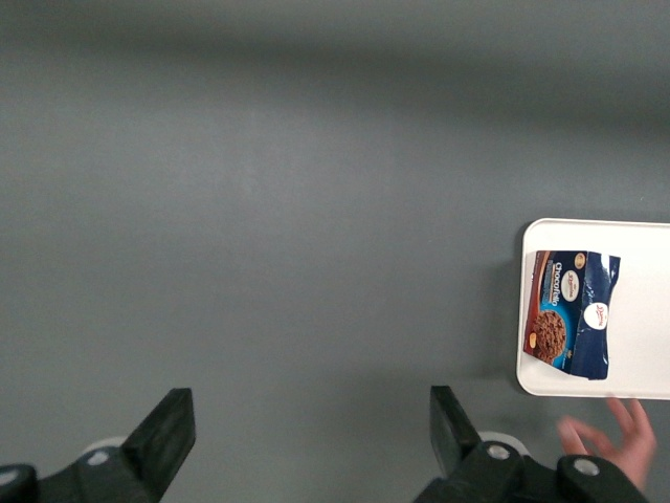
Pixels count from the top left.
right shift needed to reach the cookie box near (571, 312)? Yes
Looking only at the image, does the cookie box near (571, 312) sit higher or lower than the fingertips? Higher
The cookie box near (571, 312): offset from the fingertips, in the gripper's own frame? Right 0.298 m; down 0.070 m; forward 0.320 m
